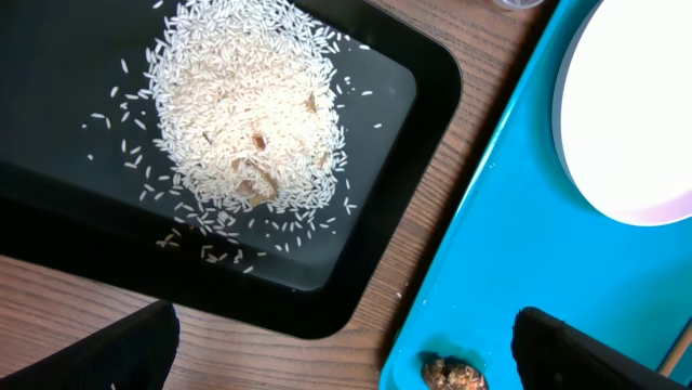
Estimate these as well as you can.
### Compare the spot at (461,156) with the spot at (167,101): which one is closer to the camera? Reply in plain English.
the spot at (167,101)

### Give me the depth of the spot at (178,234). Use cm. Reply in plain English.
The spot at (178,234) sits about 22.1cm away.

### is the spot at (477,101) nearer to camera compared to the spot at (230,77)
no

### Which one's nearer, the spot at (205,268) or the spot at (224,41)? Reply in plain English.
The spot at (224,41) is in front.

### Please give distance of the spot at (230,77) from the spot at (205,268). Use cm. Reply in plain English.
My estimate is 12.0cm.

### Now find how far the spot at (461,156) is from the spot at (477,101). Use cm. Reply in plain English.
~3.8cm

